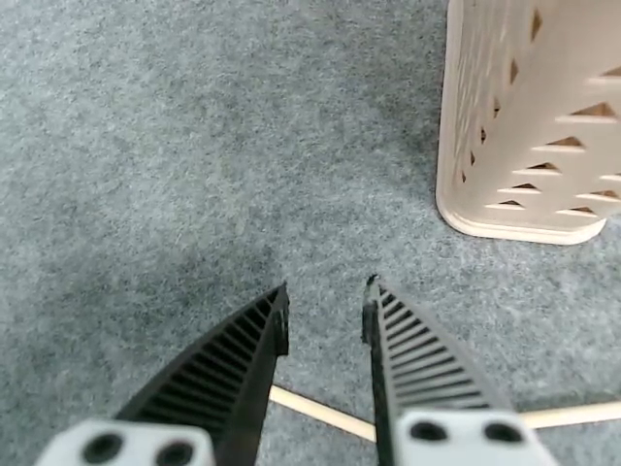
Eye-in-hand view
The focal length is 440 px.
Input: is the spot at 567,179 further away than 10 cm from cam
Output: Yep.
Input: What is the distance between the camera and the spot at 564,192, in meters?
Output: Around 0.15 m.
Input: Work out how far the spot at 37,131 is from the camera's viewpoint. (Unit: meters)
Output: Around 0.24 m.
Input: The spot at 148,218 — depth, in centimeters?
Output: Around 21 cm.
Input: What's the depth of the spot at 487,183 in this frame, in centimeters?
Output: Around 15 cm.
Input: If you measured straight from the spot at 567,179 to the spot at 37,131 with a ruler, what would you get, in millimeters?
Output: Around 250 mm.
